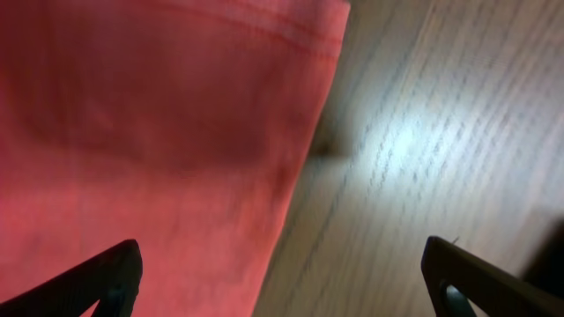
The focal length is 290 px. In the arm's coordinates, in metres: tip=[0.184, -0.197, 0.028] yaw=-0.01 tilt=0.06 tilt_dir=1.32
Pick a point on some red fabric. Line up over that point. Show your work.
Red fabric: pixel (163, 92)
Where the gripper would land: (278, 199)
Gap right in the image: about -0.046 m
Gap up in the image: about 0.050 m
Image right, in the arm's axes = (cos(yaw), sin(yaw)) = (cos(-0.01), sin(-0.01)) = (1.000, -0.010)
Image up, in the arm's axes = (-sin(yaw), cos(yaw)) = (0.010, 1.000)
Move = gap right * image right + gap up * image up = -0.046 * (1.000, -0.010) + 0.050 * (0.010, 1.000) = (-0.045, 0.050) m
New position = tip + move = (0.184, -0.197) + (-0.045, 0.050) = (0.139, -0.147) m
Distance to move = sqrt((-0.045)^2 + 0.050^2) = 0.067 m
Lined up to begin with (within 0.02 m)? 0.067 >= 0.02, so no
